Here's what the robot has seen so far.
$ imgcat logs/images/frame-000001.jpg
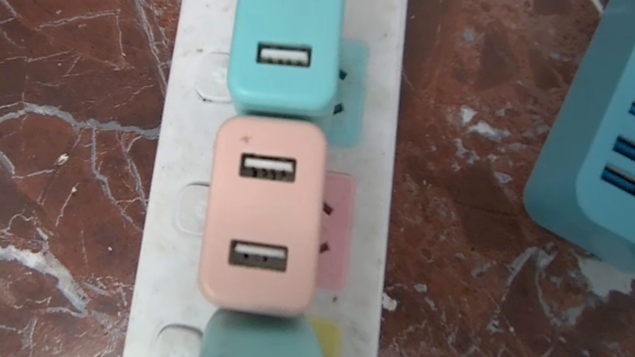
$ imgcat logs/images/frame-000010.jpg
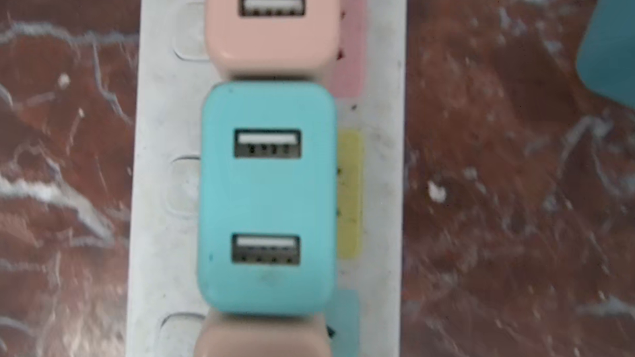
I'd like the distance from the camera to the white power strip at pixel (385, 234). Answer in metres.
About 0.124 meters.

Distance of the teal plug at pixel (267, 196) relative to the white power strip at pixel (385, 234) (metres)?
About 0.057 meters.

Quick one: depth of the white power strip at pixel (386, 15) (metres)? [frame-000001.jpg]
About 0.151 meters.

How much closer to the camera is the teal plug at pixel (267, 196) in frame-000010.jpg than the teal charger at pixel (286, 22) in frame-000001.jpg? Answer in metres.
0.024 meters.

